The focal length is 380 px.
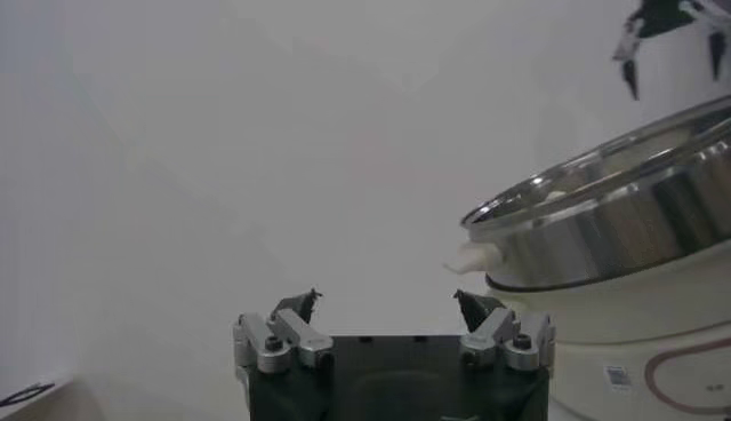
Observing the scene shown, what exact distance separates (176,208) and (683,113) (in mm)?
683

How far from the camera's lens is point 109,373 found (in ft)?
1.857

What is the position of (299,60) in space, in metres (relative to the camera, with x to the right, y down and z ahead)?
(-0.117, -0.263, 0.650)

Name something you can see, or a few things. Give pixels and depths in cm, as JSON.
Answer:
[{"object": "steamer", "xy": [605, 240], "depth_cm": 26.2}]

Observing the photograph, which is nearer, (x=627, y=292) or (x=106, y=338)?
(x=627, y=292)

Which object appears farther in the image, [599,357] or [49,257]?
[49,257]

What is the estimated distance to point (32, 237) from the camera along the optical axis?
54.7cm

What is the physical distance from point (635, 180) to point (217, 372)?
2.025 ft

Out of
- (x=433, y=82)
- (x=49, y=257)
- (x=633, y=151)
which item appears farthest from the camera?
(x=433, y=82)

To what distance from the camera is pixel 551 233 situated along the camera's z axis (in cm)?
28.3

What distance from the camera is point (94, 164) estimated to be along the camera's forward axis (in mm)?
568

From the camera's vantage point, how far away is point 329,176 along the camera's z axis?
658mm

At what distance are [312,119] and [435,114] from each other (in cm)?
23.6

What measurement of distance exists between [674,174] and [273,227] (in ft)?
1.744

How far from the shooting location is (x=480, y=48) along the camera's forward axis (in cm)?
74.1

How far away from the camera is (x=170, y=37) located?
0.597 meters

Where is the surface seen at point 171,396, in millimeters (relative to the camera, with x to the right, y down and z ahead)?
(-308, 289, 586)

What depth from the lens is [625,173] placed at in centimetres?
25.8
